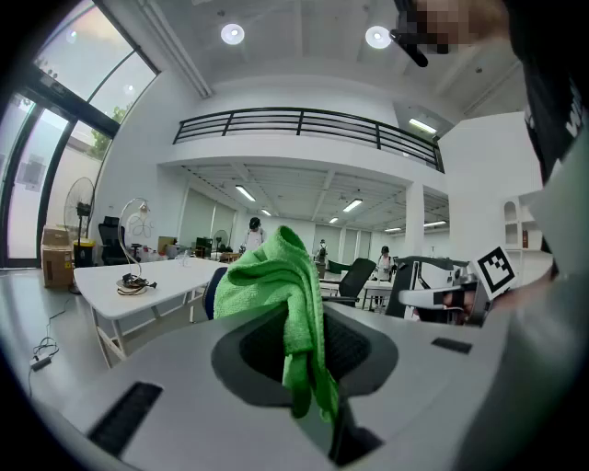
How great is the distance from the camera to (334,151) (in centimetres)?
199.1

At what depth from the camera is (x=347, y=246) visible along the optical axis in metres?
5.783

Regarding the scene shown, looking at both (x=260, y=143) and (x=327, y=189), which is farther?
(x=327, y=189)

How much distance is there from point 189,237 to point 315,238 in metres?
4.831

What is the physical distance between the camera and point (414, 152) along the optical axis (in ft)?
6.880

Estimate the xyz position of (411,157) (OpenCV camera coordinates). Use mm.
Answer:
(2348, -1604, 2139)

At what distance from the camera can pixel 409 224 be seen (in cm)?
203.4

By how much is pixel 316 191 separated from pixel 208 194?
3.645 meters

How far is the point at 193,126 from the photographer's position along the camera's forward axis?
2328 mm

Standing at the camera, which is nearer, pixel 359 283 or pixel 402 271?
pixel 359 283

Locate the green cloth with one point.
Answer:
(277, 286)

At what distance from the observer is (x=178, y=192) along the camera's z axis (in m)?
3.042

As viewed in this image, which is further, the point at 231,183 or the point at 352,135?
the point at 231,183

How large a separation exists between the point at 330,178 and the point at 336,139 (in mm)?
746

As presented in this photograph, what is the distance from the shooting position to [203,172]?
325.5 cm

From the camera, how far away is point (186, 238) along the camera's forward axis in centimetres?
362.3

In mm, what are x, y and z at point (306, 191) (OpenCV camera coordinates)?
(265, -1315, 4020)

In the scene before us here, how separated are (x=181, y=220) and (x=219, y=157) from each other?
2446 mm
